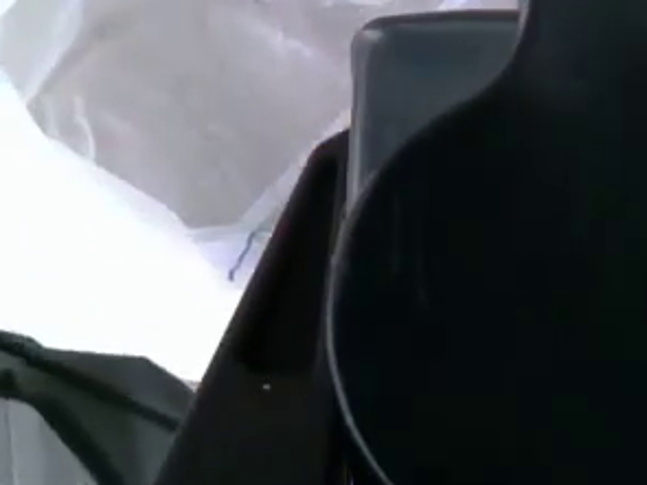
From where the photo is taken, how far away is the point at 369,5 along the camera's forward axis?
35.9 cm

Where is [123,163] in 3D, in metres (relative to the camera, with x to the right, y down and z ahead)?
(-0.093, -0.038, 0.350)

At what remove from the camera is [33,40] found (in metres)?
0.344

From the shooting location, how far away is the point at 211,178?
0.354 meters

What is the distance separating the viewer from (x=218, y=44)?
359mm

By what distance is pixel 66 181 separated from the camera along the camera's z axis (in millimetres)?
275

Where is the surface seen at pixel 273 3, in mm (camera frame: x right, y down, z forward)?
(-25, -121, 359)

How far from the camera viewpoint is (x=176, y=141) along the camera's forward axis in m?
0.354

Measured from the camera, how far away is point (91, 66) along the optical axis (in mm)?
354

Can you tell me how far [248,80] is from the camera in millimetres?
359

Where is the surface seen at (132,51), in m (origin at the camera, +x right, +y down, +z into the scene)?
(-0.092, -0.094, 0.356)

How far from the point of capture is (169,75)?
35.7cm
